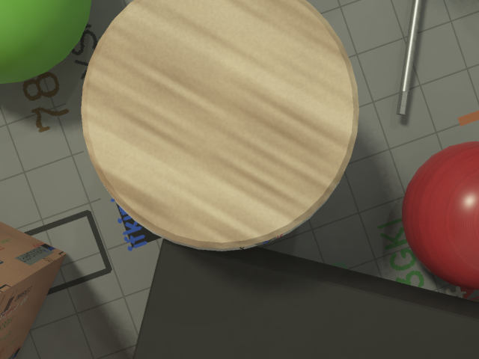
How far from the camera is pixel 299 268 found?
0.795 feet

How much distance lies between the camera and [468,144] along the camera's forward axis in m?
0.244

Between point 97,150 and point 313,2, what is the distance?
145 mm

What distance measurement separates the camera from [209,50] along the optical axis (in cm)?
17.1

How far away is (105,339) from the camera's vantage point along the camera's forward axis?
0.278 m

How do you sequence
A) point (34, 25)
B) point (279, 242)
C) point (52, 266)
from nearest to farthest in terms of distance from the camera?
point (34, 25) → point (52, 266) → point (279, 242)

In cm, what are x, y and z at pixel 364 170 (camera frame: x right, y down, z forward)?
(5.6, -0.4, 27.8)

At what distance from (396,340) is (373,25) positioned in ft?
0.448

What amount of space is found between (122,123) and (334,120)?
0.193 ft

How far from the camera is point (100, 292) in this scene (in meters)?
0.277

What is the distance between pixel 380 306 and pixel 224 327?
58mm

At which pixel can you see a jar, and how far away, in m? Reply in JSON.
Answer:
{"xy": [220, 117], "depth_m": 0.172}

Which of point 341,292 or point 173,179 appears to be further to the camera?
point 341,292

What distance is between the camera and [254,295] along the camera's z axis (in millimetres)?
227

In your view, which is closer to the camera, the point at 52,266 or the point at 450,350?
the point at 450,350

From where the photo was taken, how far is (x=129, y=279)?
0.909 ft

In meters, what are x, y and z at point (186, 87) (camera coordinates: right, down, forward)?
(-0.015, -0.026, 0.171)

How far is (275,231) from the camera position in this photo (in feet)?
0.570
